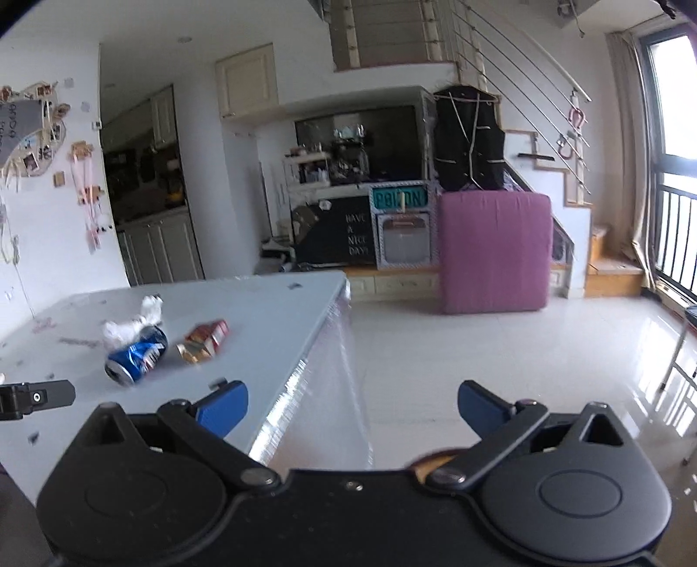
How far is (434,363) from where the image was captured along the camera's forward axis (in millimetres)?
1605

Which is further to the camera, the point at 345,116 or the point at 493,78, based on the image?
the point at 345,116

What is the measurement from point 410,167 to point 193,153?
1669mm

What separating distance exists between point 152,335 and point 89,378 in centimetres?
17.0

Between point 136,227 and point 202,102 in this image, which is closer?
point 202,102

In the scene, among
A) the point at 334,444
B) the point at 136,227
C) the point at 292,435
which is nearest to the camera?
the point at 292,435

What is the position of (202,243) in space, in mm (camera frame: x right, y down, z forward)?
(-1235, -480, 2375)

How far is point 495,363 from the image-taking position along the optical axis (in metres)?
1.518

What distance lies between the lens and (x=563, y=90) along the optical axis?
1.461m

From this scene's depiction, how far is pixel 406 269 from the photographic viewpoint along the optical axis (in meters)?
2.195

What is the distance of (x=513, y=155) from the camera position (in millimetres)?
1720

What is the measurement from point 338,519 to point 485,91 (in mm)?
2158

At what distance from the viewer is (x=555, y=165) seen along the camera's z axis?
5.544ft

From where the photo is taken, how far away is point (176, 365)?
16.88 inches

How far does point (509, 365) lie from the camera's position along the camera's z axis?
4.877 feet

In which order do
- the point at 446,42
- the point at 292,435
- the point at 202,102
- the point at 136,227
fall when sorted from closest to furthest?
the point at 292,435 → the point at 446,42 → the point at 202,102 → the point at 136,227

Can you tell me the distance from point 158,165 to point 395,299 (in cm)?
264.5

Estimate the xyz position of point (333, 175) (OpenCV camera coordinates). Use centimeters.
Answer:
(-16.0, -89.2, 216.2)

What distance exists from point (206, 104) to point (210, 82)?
0.575 feet

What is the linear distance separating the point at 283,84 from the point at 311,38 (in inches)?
15.09

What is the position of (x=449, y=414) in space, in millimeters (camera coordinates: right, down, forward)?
(387, 462, 1260)

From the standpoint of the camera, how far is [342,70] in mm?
1670
